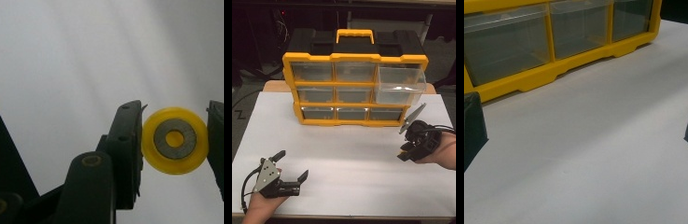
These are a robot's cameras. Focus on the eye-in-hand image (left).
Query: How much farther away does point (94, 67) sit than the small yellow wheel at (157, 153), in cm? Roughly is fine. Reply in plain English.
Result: 15 centimetres farther.
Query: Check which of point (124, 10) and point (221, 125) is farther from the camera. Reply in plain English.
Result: Point (124, 10) is further.
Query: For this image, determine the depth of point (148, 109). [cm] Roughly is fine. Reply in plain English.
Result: 23 centimetres from the camera.
